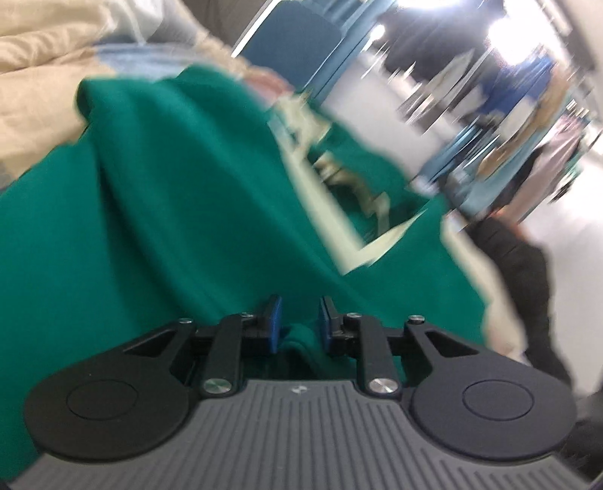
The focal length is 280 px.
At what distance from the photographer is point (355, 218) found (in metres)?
0.332

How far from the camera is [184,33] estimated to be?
0.463 m

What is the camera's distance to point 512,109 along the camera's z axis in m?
1.008

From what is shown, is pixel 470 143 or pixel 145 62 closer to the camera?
pixel 145 62

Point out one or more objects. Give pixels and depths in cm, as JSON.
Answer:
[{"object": "hoodie", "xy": [158, 211], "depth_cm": 13.3}]

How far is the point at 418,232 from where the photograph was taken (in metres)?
0.340

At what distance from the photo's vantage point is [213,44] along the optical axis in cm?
60.1

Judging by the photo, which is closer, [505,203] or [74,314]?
[74,314]

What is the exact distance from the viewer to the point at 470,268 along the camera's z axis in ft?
1.656

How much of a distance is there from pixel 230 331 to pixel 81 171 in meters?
0.118

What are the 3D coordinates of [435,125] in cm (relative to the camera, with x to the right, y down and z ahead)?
(115.9, -98.2, 212.2)

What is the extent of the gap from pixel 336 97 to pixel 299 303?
2263 millimetres

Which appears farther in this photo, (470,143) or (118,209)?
(470,143)

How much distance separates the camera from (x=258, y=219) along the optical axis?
0.522ft

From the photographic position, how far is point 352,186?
0.353 m

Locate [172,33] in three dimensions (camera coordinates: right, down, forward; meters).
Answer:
(-0.270, -0.427, 0.424)

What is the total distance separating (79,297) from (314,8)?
143.7 cm

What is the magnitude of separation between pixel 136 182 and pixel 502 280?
0.739 meters
